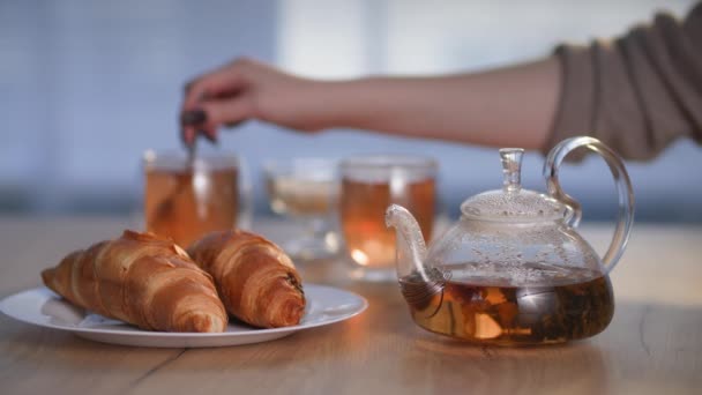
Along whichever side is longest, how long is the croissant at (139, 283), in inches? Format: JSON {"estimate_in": 5.3}
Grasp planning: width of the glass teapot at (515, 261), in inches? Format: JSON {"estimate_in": 7.2}
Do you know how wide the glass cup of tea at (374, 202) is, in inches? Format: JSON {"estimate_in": 3.8}
